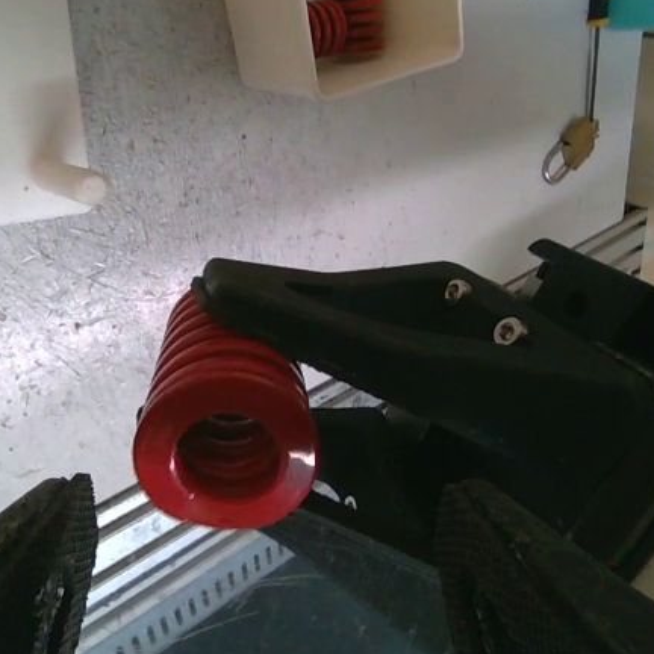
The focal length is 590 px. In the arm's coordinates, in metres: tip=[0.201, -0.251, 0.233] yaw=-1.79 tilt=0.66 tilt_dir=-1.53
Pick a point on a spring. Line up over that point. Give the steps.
Spring: pixel (224, 445)
Going straight down, the gripper lands at: (267, 507)
Error right in the image ≈ -0.002 m
Error up in the image ≈ 0.007 m
Image right, in the arm's axes = (cos(yaw), sin(yaw)) = (cos(-1.79), sin(-1.79)) = (-0.217, -0.976)
Image up, in the arm's axes = (-sin(yaw), cos(yaw)) = (0.976, -0.217)
Move = error right × image right + error up × image up = -0.002 × (-0.217, -0.976) + 0.007 × (0.976, -0.217) = (0.007, 0.000) m
Target = tip + move = (0.201, -0.251) + (0.007, 0.000) = (0.208, -0.251) m
Length of the move = √(0.007² + 0.000²) = 0.007 m
Lined up before the move (within 0.02 m)? 0.007 < 0.02, so yes
